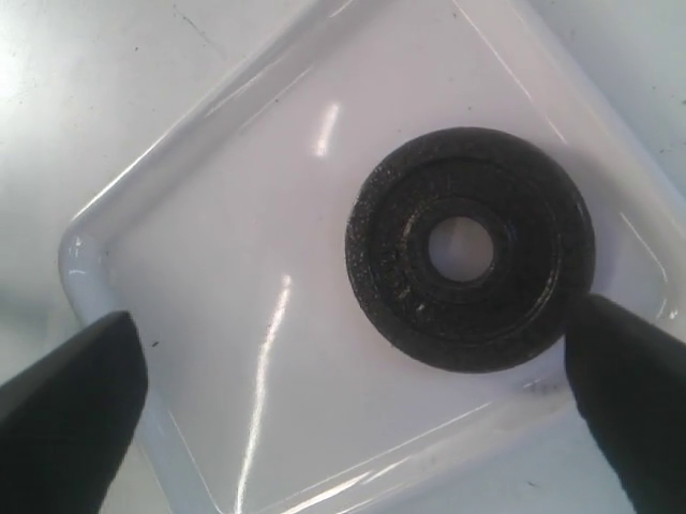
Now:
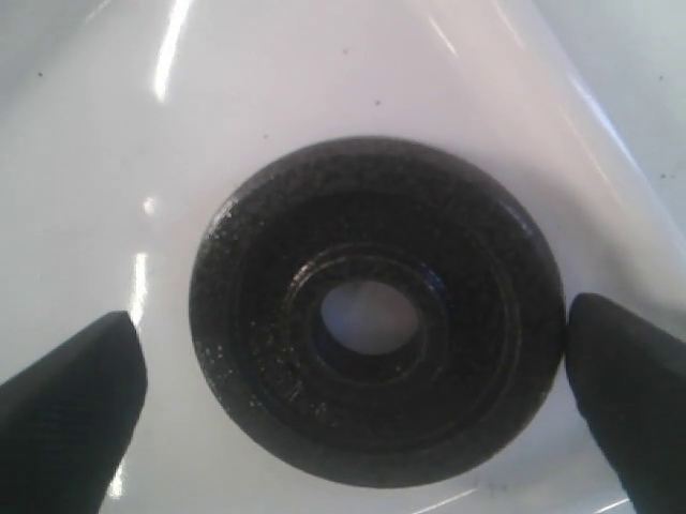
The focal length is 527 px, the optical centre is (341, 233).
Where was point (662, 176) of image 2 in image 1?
[661, 150]
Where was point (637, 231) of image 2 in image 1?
[644, 187]
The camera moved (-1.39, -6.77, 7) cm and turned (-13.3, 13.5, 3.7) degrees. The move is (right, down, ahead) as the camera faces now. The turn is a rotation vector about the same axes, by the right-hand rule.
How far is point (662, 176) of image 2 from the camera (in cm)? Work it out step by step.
Same point in image 1: (661, 150)
Lens distortion: small
With the camera's turn undone = (661, 150) rotated by (13.3, -13.5, -3.7) degrees = (515, 17)
Parallax in y = 17 − 176 = -159 px
Pixels from centre = 17 − 233 = -216 px
Depth = (focal length × move down − pixels from centre × move ahead) / parallax = (527 × (-6.77) − (-216) × 7) / (-159) = (-3567.79 − (-1512)) / (-159) = -2055.79 / (-159) = 12.9 cm
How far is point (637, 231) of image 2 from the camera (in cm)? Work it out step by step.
Same point in image 1: (644, 187)
Lens distortion: small
With the camera's turn undone = (644, 187) rotated by (13.3, -13.5, -3.7) degrees = (499, 54)
Parallax in y = 54 − 231 = -177 px
Pixels from centre = 54 − 233 = -179 px
Depth = (focal length × move down − pixels from centre × move ahead) / parallax = (527 × (-6.77) − (-179) × 7) / (-177) = (-3567.79 − (-1253)) / (-177) = -2314.79 / (-177) = 13.1 cm
